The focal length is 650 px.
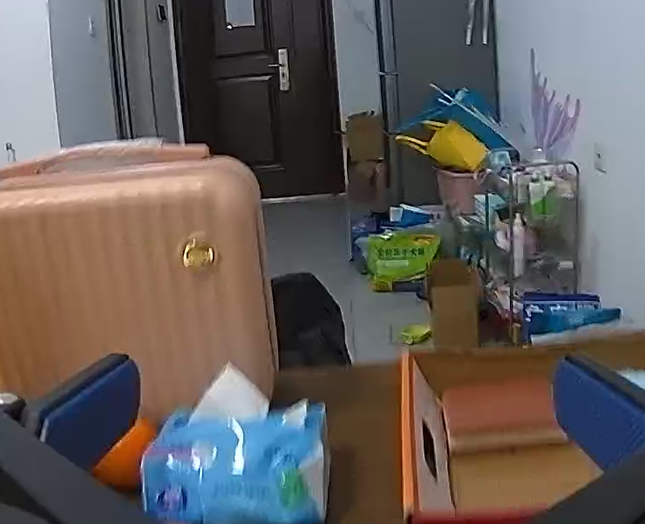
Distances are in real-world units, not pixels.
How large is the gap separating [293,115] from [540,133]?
8.643 feet

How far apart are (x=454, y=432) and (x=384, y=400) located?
12.1cm

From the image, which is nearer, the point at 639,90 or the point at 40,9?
the point at 639,90

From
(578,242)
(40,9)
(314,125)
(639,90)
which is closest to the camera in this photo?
(639,90)

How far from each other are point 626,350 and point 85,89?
292.9 centimetres

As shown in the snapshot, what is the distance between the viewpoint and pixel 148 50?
13.067 feet

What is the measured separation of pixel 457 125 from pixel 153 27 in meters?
2.459

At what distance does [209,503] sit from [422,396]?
19.8cm

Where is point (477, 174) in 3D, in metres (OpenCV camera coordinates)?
(0.605, -0.337, 2.486)

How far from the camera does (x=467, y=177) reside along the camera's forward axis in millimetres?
2639

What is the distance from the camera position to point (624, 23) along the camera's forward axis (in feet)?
5.121

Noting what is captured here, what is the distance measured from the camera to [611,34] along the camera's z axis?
1656 mm

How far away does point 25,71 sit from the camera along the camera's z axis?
249.1 centimetres

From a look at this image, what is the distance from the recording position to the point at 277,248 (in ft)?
12.223

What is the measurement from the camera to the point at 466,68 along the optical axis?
2.949m

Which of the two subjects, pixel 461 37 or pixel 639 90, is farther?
pixel 461 37

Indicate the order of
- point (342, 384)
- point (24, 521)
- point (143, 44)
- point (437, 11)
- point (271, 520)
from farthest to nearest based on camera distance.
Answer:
point (143, 44)
point (437, 11)
point (342, 384)
point (271, 520)
point (24, 521)

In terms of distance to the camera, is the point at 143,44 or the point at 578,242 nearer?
the point at 578,242

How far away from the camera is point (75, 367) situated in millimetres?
537

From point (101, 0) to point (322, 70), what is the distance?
1.917 m

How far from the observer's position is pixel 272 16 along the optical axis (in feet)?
14.823

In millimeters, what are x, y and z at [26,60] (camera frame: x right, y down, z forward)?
(-1270, -827, 2476)

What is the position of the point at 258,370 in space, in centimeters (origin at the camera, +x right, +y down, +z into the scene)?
(-5.5, 9.3, 55.6)
